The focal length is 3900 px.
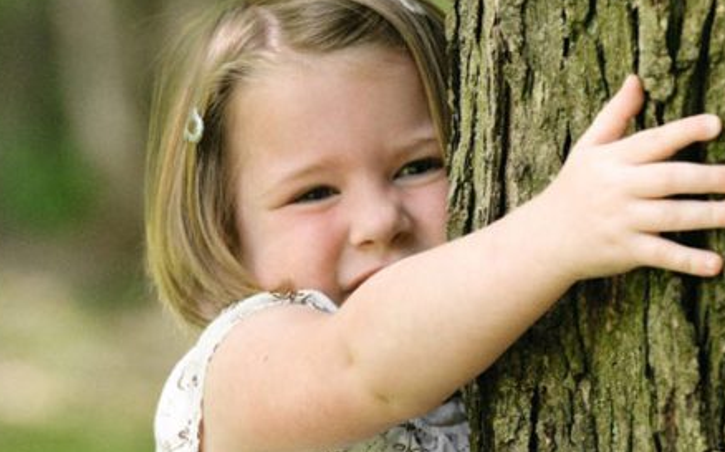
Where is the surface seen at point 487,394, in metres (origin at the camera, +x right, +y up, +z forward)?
(0.15, -0.20, 4.60)

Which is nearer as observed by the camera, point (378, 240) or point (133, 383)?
point (378, 240)

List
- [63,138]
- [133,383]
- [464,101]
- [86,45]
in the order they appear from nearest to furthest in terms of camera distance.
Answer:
[464,101]
[133,383]
[86,45]
[63,138]

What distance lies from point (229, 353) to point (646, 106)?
1.06m

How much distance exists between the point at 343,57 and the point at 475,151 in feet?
2.50

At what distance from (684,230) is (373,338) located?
0.56 m

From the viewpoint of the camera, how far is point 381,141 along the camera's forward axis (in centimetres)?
522

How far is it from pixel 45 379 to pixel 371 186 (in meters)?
19.8

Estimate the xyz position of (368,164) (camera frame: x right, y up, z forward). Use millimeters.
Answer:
(8, 82, 5225)

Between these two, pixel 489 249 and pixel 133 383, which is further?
pixel 133 383

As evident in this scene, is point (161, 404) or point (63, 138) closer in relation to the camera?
point (161, 404)

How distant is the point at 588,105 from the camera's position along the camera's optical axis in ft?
13.8

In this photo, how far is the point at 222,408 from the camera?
16.3 ft

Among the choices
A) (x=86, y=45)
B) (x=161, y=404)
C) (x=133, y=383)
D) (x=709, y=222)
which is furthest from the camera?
(x=86, y=45)

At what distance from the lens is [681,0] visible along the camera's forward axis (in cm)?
395

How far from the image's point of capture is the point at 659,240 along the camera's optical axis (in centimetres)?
396

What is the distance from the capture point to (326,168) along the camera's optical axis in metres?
5.23

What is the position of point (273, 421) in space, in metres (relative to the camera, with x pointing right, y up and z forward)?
(-0.11, -0.24, 4.78)

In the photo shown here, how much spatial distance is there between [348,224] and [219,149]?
0.37 meters

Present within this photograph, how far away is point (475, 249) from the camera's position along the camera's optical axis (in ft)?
14.0

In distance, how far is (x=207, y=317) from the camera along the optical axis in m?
5.67

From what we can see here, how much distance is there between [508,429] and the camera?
453cm

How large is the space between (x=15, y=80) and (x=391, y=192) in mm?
42397
